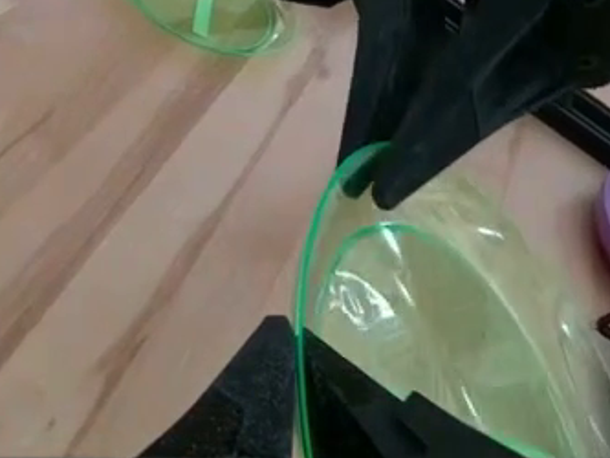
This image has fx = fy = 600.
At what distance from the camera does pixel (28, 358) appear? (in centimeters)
25.1 cm from the camera.

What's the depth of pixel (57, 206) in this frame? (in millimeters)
I'd estimate 300 mm.

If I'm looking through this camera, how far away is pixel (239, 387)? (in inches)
Estimated at 3.0 in.

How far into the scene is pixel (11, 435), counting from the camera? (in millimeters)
It's 232 mm away.

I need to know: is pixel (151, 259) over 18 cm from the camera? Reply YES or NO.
YES

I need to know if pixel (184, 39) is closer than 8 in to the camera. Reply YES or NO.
NO

